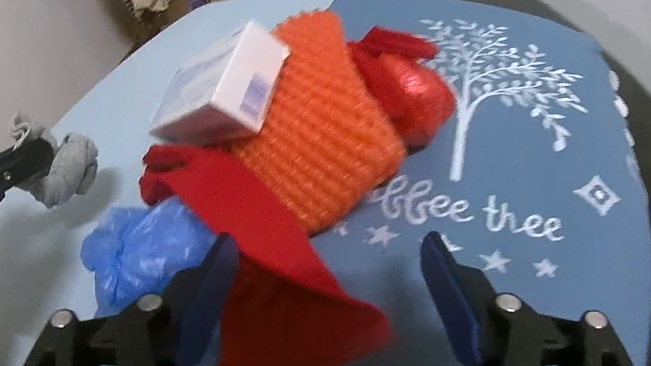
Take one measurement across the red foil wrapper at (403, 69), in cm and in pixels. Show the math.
Real size ≈ 6.8 cm
Edge pixels: (379, 27), (438, 130)
Size in pixels = √((438 − 379)² + (130 − 27)²) = 119 px
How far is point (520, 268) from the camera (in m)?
0.133
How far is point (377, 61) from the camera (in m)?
0.170
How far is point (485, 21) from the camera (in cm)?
30.6
